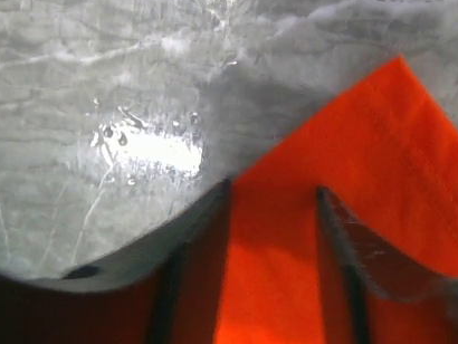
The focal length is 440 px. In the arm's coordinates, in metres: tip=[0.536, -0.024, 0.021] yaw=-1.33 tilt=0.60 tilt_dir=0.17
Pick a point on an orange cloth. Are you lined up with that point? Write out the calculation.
Orange cloth: pixel (384, 146)
Going straight down, the gripper lands at: (272, 189)
Offset right in the picture ≈ 0.038 m
Offset up in the picture ≈ 0.016 m
Picture right, in the arm's axes = (cos(yaw), sin(yaw)) = (cos(-1.33), sin(-1.33)) = (0.238, -0.971)
Picture up, in the arm's axes = (-sin(yaw), cos(yaw)) = (0.971, 0.238)
Move = offset right * picture right + offset up * picture up = 0.038 * (0.238, -0.971) + 0.016 * (0.971, 0.238) = (0.025, -0.033) m
New position = tip + move = (0.536, -0.024) + (0.025, -0.033) = (0.561, -0.057) m
Length of the move = sqrt(0.025^2 + (-0.033)^2) = 0.041 m
Lined up (within 0.02 m)? 0.041 >= 0.02, so no
